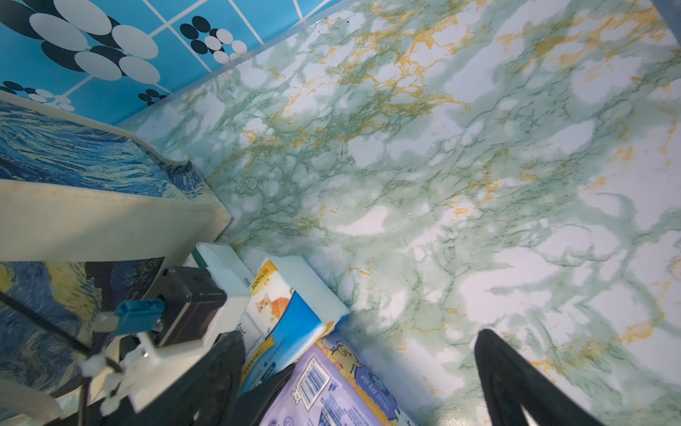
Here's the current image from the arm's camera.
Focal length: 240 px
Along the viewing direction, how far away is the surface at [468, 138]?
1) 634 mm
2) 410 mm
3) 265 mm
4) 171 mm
3
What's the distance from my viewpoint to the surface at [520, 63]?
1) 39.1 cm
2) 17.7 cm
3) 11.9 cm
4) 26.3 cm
4
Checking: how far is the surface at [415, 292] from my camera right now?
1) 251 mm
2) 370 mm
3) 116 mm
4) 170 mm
1
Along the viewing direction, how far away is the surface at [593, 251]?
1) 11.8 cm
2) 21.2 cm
2
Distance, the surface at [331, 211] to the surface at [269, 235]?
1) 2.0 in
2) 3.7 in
2
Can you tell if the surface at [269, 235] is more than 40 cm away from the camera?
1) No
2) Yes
1
